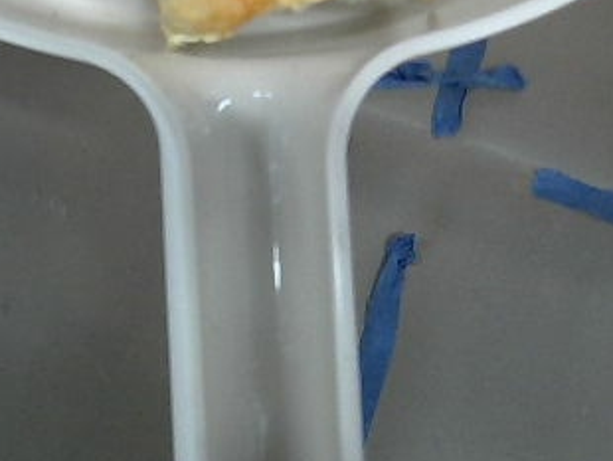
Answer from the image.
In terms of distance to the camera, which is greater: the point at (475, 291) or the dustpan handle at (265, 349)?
The point at (475, 291)
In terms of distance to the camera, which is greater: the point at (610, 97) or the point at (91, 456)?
The point at (610, 97)
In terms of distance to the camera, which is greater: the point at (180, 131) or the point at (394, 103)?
The point at (394, 103)
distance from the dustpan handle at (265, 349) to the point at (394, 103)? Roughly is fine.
15 centimetres
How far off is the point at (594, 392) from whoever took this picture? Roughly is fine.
27 centimetres
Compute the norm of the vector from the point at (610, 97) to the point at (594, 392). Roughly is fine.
9 centimetres
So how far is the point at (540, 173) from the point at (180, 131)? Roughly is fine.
16 centimetres
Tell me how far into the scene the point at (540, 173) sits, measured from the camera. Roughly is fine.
28 centimetres
